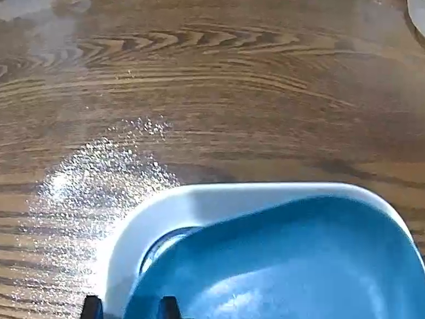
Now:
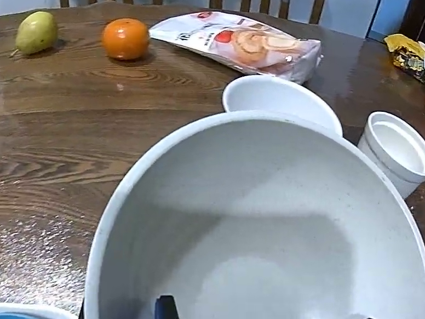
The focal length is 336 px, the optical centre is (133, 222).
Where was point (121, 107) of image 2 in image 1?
out of view
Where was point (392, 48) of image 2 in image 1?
out of view
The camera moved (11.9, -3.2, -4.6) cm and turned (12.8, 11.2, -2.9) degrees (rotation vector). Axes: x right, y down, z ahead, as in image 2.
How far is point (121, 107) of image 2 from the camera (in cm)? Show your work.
Match in image 1: out of view, so can't triangulate
Estimated depth ≈ 33.9 cm
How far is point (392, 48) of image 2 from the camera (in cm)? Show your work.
Match in image 1: out of view, so can't triangulate
Estimated depth ≈ 44.2 cm
